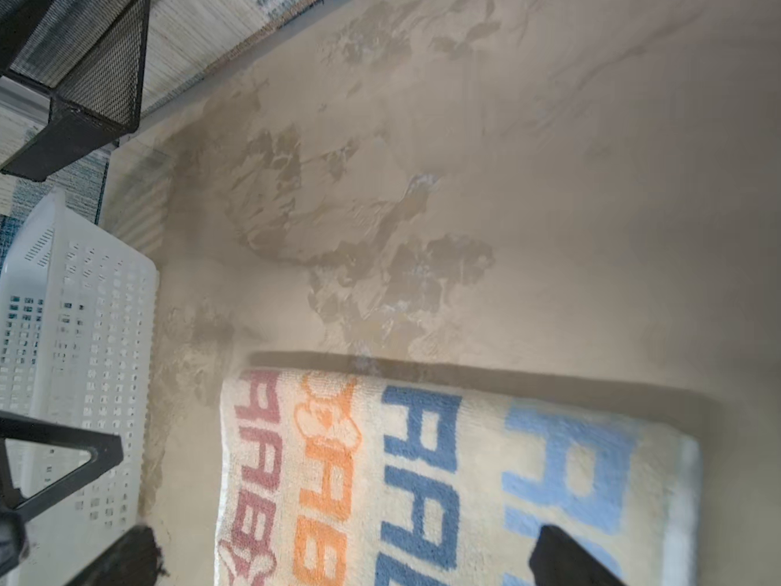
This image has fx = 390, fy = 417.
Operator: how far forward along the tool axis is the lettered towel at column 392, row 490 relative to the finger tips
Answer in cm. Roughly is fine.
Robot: 9 centimetres
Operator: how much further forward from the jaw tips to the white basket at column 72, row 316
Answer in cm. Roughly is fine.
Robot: 25 centimetres
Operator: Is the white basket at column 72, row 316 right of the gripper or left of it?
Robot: Left
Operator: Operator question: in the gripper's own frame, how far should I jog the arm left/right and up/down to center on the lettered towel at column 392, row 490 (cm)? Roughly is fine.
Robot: Right: 3 centimetres, down: 8 centimetres
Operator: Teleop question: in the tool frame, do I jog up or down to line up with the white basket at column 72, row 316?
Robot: Down
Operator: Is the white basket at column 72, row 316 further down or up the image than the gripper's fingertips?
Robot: Up
